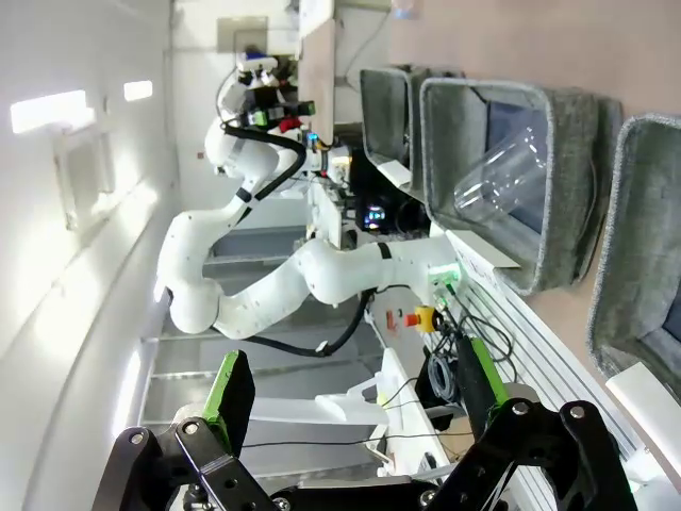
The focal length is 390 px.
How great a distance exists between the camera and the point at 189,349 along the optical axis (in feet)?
13.119

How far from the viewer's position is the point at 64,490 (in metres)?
1.684

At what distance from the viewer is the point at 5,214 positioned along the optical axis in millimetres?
1579

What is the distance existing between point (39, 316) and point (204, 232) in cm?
189.8

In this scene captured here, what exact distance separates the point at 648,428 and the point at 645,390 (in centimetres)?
4.0

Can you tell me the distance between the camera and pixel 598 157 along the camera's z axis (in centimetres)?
33.2

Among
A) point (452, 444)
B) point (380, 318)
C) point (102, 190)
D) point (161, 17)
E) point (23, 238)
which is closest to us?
point (452, 444)

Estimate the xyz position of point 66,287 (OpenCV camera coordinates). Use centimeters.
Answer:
(-194.1, 18.3, 227.0)

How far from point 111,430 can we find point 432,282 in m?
2.995

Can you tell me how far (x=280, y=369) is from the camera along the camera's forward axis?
3.974 m

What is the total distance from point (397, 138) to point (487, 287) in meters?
0.413

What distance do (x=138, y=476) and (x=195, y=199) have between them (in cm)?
656.6

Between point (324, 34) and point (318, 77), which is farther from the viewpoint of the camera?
point (318, 77)

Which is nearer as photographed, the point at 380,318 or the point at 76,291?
the point at 76,291

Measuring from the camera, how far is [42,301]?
6.321 ft

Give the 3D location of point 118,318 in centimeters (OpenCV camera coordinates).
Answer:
(-205.2, 52.4, 317.0)

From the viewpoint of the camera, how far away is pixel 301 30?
2422mm

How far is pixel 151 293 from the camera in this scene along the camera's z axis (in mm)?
4240

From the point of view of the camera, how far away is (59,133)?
2.164 m

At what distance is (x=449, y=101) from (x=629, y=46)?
309 mm

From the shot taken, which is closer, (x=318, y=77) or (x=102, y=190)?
(x=318, y=77)

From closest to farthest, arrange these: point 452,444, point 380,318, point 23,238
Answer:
point 452,444 → point 23,238 → point 380,318

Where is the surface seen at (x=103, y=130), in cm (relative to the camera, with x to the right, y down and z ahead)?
(-218.7, -121.9, 298.2)
